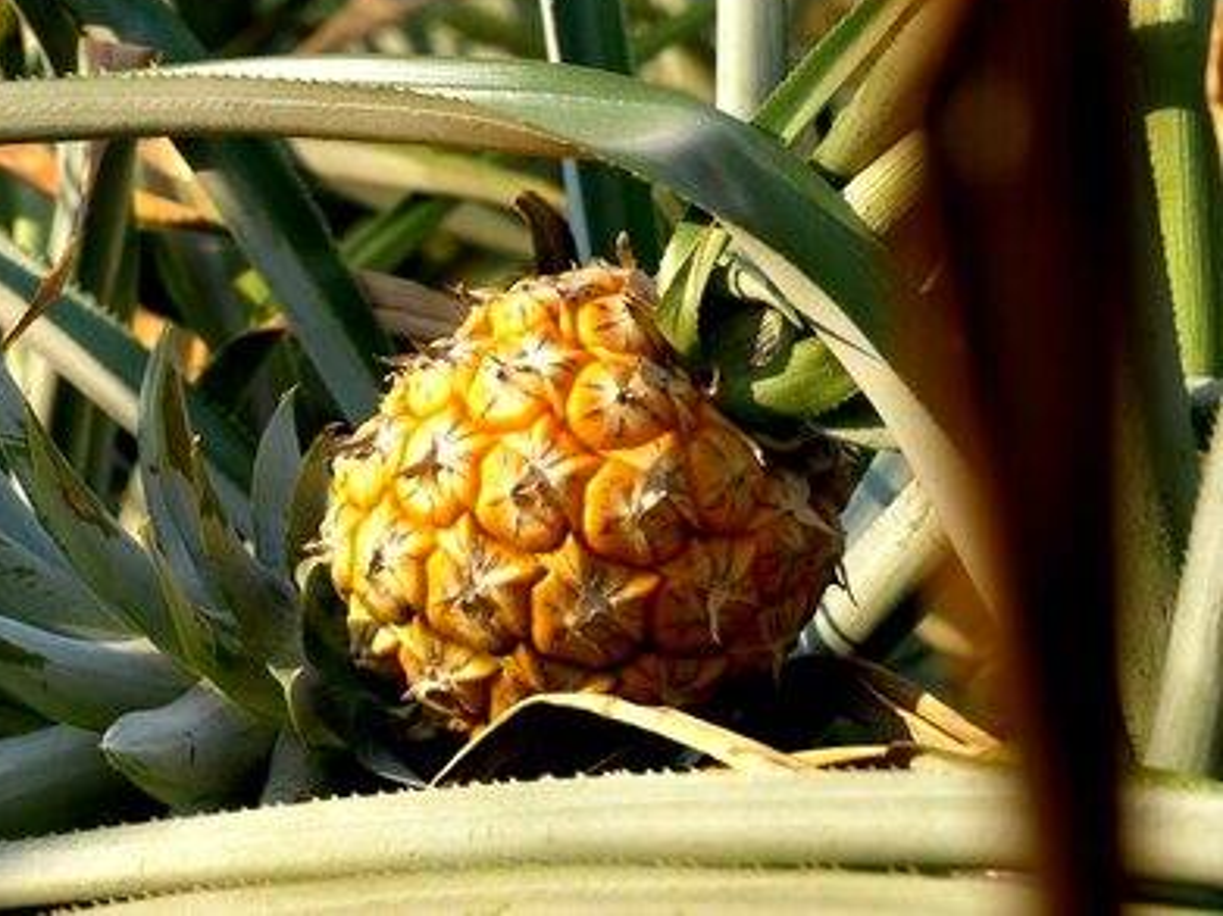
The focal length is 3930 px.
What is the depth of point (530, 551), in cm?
96.1
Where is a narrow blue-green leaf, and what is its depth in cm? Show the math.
Location: (204, 554)
Edge pixels: (148, 361), (261, 714)
Apparent size = sqrt((261 - 148)^2 + (714 - 361)^2) = 371 px
Real size: about 9.8 cm
Distance from the camera = focal length * real size / apparent size = 3930 * 9.8 / 371 = 103.8 cm
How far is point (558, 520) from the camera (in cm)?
95.5
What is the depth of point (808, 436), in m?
0.974
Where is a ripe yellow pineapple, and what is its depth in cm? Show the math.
Location: (567, 517)
Edge pixels: (329, 492), (836, 542)
Apparent size = sqrt((836 - 329)^2 + (542 - 492)^2) = 509 px
Real size: about 12.5 cm
Distance from the camera = focal length * real size / apparent size = 3930 * 12.5 / 509 = 96.5 cm
